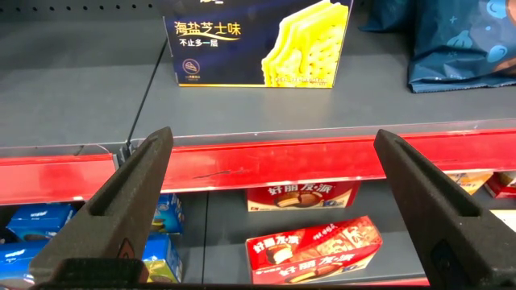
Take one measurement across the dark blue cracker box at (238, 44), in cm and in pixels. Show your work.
Actual size ~ 17.2 cm
Endpoints: (168, 44), (343, 44)
Size in the image = 343 - 168 = 175 px
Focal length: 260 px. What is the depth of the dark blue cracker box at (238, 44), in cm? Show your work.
Depth = focal length * actual size / size in the image = 260 * 17.2 / 175 = 25.6 cm
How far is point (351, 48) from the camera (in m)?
0.36
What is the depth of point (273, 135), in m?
0.24
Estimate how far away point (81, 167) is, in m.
0.22
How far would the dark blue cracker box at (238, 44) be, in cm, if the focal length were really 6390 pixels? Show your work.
Depth = focal length * actual size / size in the image = 6390 * 17.2 / 175 = 628.0 cm
